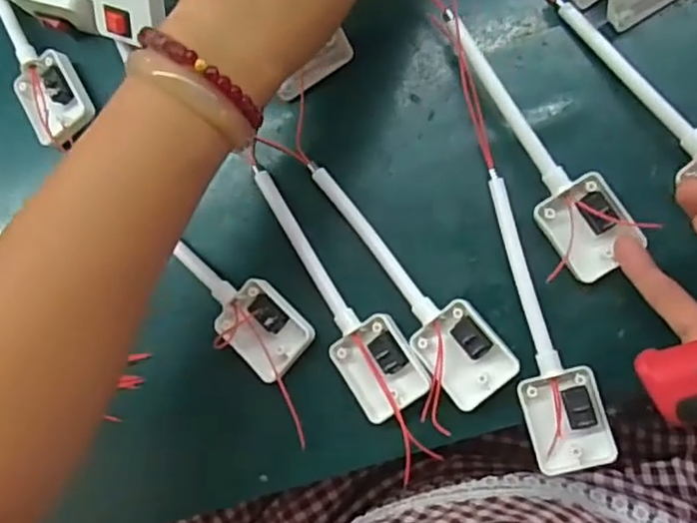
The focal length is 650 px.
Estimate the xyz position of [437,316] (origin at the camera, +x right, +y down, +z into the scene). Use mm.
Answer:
(46, 28, 331)

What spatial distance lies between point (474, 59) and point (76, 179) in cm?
20.1

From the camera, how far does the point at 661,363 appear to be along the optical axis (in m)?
0.268

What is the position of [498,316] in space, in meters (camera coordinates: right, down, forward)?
(0.079, 0.029, 0.338)

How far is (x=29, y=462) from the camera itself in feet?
0.818

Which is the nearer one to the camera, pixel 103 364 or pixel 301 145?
pixel 103 364

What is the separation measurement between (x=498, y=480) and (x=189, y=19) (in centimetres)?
30.7

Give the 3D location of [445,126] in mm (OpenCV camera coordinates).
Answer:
(53, -74, 356)

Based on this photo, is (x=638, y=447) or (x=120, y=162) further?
(x=638, y=447)

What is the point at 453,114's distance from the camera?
354mm

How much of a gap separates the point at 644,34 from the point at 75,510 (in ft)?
1.313

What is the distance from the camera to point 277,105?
37.0 cm

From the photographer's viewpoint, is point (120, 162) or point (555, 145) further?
point (555, 145)

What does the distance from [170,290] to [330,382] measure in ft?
0.348

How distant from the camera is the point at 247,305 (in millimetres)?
351

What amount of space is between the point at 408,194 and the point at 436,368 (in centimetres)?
9.6

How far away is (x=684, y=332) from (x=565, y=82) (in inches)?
5.68

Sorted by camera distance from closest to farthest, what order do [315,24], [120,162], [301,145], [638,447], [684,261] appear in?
[120,162], [315,24], [684,261], [301,145], [638,447]

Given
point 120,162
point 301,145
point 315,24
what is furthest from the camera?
point 301,145

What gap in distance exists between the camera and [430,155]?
1.167 feet

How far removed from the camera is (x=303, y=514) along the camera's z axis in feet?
1.380

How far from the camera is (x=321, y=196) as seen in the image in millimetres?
359

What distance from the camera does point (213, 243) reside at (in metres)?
0.374
